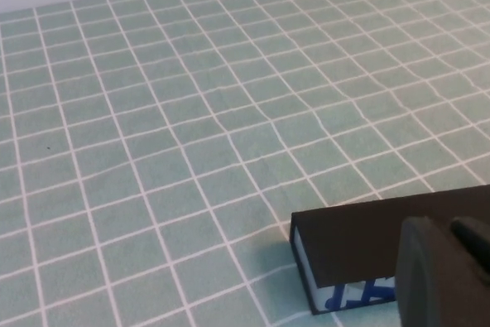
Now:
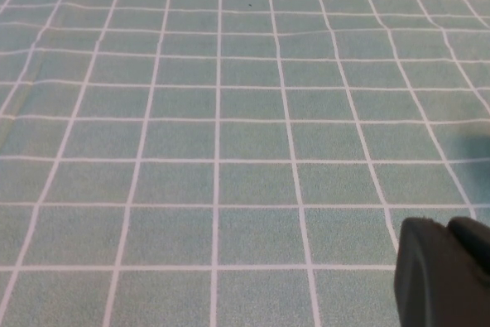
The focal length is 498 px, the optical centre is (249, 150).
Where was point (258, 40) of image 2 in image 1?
[65, 192]
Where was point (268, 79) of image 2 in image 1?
[82, 238]
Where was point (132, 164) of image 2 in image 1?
out of view
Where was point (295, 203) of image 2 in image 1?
out of view
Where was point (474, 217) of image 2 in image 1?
out of view
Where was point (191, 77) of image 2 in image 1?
[6, 262]
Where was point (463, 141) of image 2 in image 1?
[258, 255]
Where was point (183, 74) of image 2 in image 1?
out of view
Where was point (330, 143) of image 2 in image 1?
[150, 298]
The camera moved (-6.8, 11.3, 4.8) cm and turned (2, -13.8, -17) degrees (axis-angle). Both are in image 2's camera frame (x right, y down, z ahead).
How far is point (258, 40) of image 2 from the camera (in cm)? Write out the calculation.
Match in image 1: (65, 192)
Lens distortion: small
With the camera's turn undone = (65, 192) rotated by (-2, 13.8, 17) degrees = (184, 171)
Disparity in y = 171 - 40 = 131 px
Pixels from centre = 171 - 150 = 21 px
Depth = (focal length · move down - pixels from centre · move ahead) / disparity = (498 · 11.3 - 21 · 4.8) / 131 = (5627.4 - 100.8) / 131 = 5526.6 / 131 = 42.2 cm
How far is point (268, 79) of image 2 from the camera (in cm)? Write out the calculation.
Match in image 1: (82, 238)
Lens distortion: small
With the camera's turn undone = (82, 238) rotated by (-2, 13.8, 17) degrees = (186, 218)
Disparity in y = 218 - 79 = 139 px
Pixels from centre = 218 - 150 = 68 px
Depth = (focal length · move down - pixels from centre · move ahead) / disparity = (498 · 11.3 - 68 · 4.8) / 139 = (5627.4 - 326.4) / 139 = 5301 / 139 = 38.1 cm
